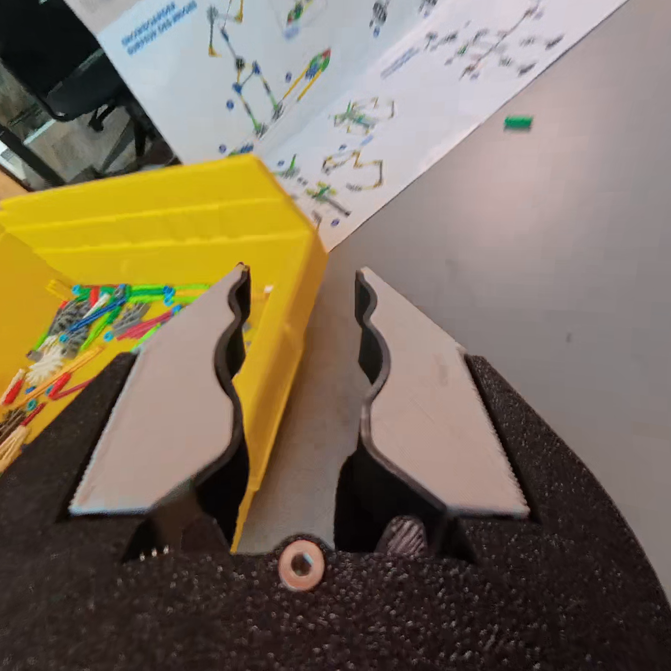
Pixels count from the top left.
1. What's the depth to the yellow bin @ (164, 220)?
25 centimeters
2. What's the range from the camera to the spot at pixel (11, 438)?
29 centimeters
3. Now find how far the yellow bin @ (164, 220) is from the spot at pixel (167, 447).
22 centimeters
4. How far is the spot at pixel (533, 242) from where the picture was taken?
24 centimeters
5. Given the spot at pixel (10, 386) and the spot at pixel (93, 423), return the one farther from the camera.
the spot at pixel (10, 386)
